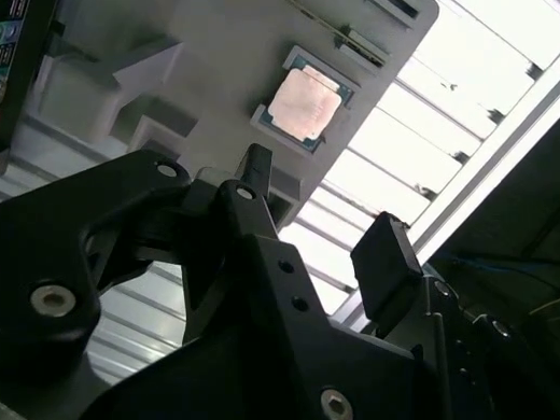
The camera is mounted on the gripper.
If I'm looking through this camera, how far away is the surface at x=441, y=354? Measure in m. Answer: Approximately 0.085 metres.
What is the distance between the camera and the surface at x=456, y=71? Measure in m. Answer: About 0.313 metres from the camera.
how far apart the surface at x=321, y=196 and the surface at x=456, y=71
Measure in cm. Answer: Approximately 14.1 centimetres.
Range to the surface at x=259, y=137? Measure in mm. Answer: 335 millimetres.
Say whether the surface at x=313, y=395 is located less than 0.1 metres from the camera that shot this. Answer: Yes.
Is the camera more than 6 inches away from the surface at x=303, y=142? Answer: Yes.
